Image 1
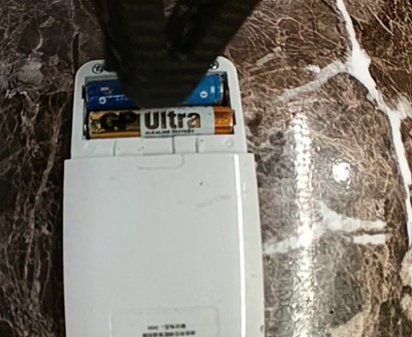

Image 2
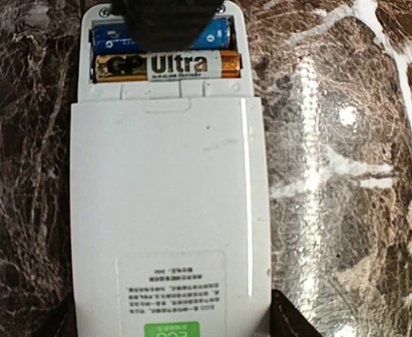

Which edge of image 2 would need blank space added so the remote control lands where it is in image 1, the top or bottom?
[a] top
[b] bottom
[a]

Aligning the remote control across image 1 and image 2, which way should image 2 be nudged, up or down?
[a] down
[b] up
[a]

